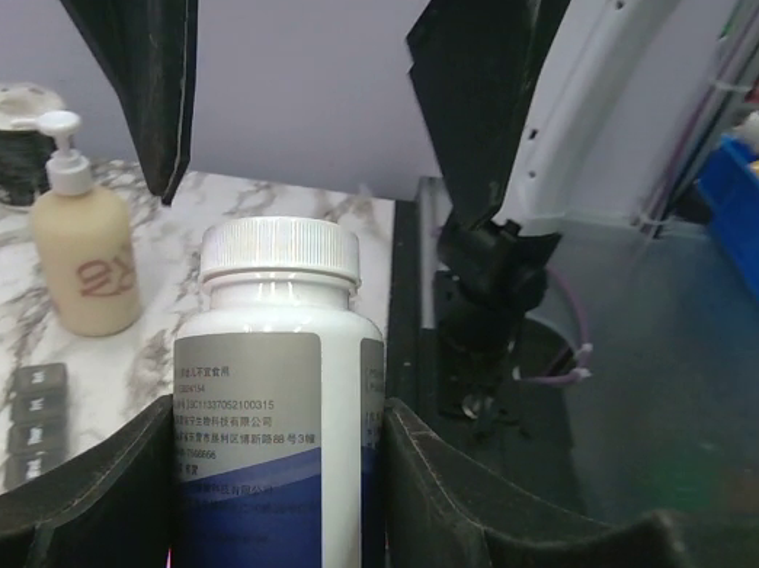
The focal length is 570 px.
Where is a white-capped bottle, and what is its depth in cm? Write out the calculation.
Pixel: (278, 371)
Opposite edges: (176, 427), (380, 427)
Size in pixels = 380 - 176 = 204 px
Physical size ≈ 4.4 cm
Depth = focal length * physical size / size in pixels = 570 * 4.4 / 204 = 12.3 cm
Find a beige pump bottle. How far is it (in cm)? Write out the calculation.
Pixel: (80, 225)
Opposite edges: (66, 111), (95, 336)
Size in pixels = sqrt((95 - 66)^2 + (336 - 111)^2) = 227 px
Physical size ≈ 18.8 cm
Depth = focal length * physical size / size in pixels = 570 * 18.8 / 227 = 47.2 cm
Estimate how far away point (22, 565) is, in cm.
6.6
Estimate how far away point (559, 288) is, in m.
0.629
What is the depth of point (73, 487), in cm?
9.0
